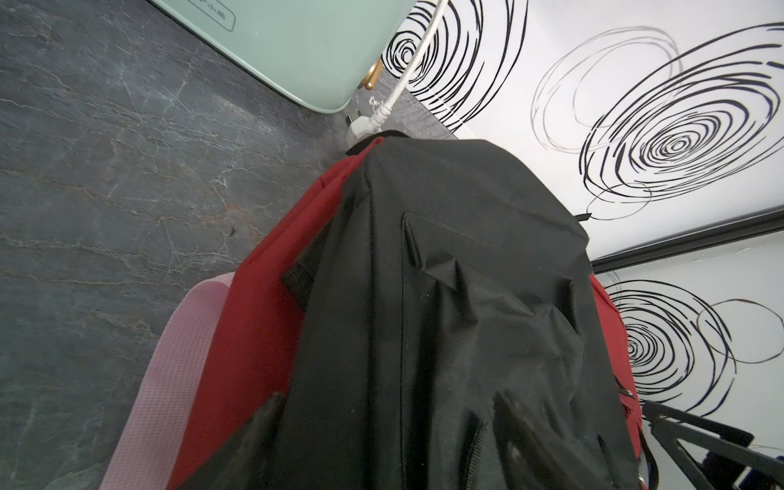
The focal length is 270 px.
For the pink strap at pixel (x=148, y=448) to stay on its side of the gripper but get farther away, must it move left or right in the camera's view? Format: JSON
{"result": "left"}
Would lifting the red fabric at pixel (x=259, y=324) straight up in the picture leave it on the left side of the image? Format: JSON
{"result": "yes"}
